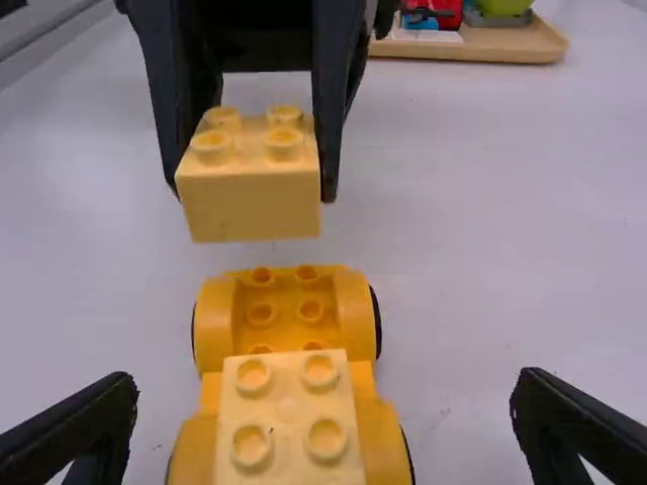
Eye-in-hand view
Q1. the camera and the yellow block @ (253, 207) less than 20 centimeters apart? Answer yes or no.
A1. Yes.

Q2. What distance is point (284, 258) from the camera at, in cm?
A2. Roughly 18.1 centimeters from the viewpoint.

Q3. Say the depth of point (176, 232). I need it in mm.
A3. I'd say 193 millimeters.

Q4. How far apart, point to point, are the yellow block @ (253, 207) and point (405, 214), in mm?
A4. Straight line: 127 millimeters.

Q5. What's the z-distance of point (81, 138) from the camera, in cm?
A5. Close to 25.9 centimeters.

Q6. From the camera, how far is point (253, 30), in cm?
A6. About 14.0 centimeters from the camera.

